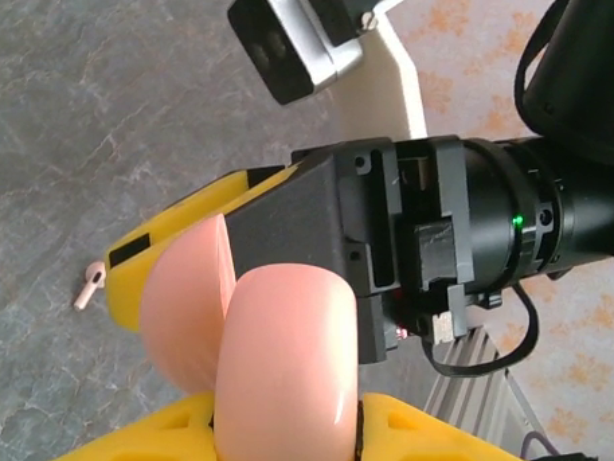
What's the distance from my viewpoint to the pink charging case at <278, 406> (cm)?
The depth is 6.6 cm.
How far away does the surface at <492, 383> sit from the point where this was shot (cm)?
Roughly 69.8 cm.
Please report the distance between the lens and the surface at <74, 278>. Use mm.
The camera is 304 mm from the surface at <74, 278>.
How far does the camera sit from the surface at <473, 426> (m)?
Roughly 0.615 m.
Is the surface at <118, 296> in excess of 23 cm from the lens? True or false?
false
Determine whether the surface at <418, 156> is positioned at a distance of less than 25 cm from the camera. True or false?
true
